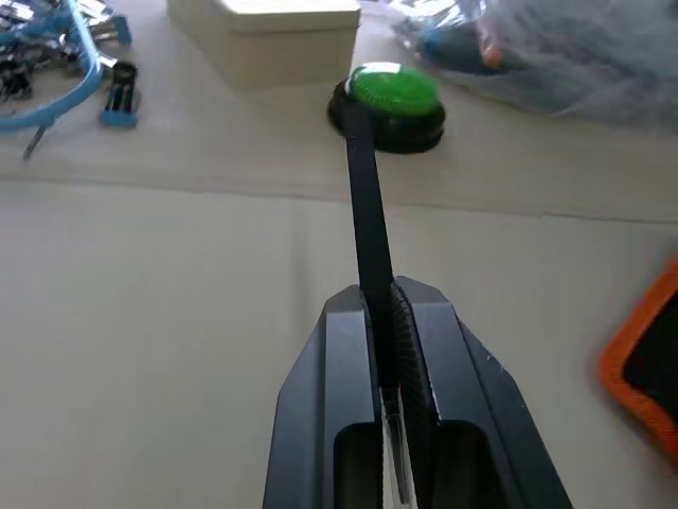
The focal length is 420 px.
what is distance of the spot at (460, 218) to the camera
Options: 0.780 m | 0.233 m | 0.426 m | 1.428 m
0.233 m
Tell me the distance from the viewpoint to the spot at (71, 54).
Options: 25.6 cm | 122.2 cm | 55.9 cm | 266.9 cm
25.6 cm
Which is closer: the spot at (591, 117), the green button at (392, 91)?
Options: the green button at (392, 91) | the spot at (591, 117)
the green button at (392, 91)
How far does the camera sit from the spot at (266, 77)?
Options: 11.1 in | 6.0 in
11.1 in
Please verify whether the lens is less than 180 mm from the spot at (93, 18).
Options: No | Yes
No
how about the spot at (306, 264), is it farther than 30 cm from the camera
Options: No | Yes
No
